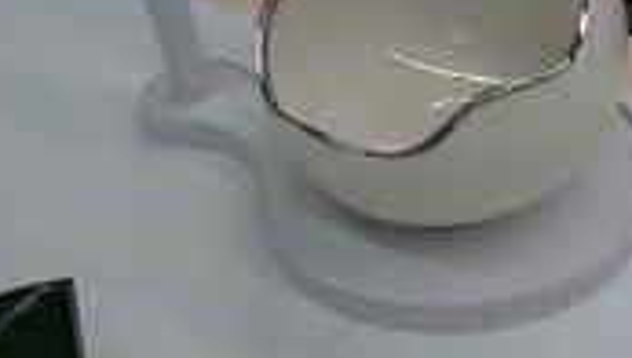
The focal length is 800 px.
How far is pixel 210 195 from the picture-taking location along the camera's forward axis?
1.217 ft

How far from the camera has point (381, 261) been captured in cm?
30.1

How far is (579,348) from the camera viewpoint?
10.58 inches

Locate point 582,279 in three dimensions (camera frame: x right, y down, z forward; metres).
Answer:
(0.098, 0.037, 0.282)

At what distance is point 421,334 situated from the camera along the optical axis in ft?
0.938

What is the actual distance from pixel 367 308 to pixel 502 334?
0.050 meters

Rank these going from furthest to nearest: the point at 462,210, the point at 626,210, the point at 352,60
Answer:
the point at 352,60 > the point at 626,210 > the point at 462,210

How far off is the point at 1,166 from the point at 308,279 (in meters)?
0.195

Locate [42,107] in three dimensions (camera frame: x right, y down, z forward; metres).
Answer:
(-0.148, -0.037, 0.454)

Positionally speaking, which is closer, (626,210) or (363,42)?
(626,210)

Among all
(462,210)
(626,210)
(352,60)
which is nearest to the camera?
(462,210)

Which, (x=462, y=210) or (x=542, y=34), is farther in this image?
(x=542, y=34)

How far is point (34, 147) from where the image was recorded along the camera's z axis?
42.5cm

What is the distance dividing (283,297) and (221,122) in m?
0.110

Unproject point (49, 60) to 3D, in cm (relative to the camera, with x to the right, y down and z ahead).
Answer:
(-15.7, -6.9, 49.8)

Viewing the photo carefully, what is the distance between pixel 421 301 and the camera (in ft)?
0.925

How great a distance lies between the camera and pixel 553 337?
0.274 m

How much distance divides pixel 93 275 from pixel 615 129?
0.232m

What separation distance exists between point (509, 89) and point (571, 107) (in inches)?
1.13

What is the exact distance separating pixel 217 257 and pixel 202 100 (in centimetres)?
10.2

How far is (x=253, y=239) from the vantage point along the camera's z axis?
0.343 meters

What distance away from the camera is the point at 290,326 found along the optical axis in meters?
0.299

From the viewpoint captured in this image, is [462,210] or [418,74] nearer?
[462,210]
